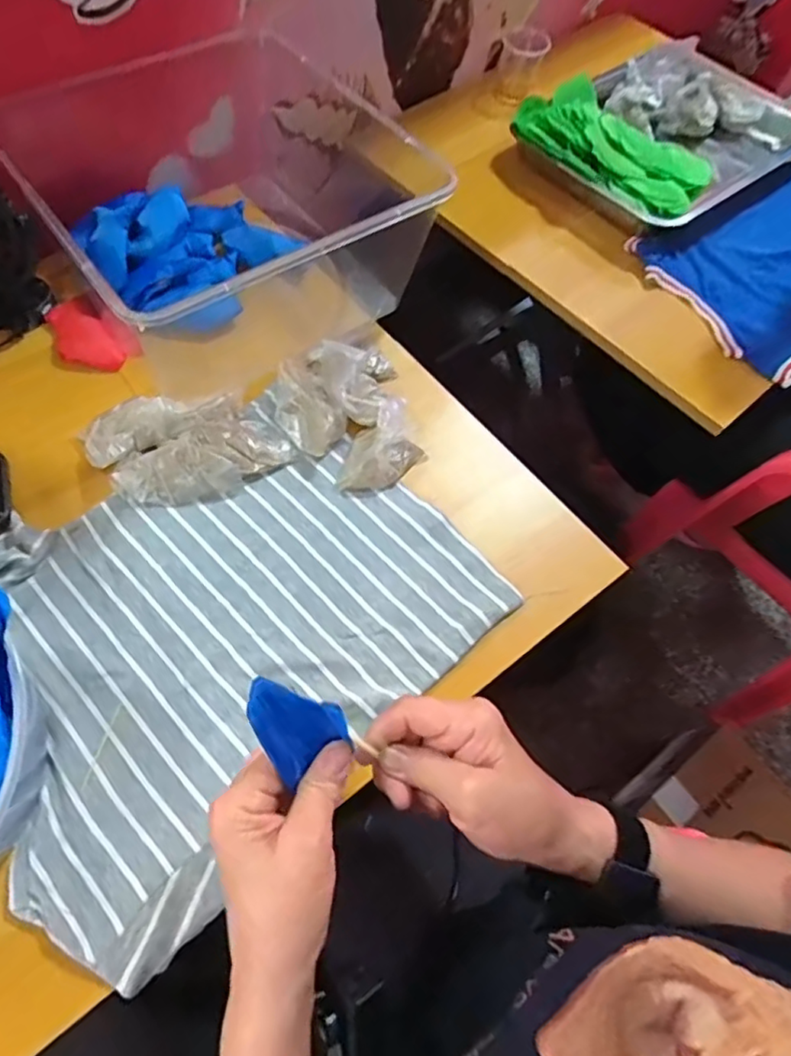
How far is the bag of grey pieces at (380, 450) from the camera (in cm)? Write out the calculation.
Endpoints: (403, 401), (340, 490)
Physical size ≈ 9.1 cm
Size in pixels = √((403 - 340)² + (490 - 401)²) = 109 px
Focal length ≈ 600 px
Distance from the camera = focal length · physical size / size in pixels = 600 · 9.1 / 109 = 50.1 cm
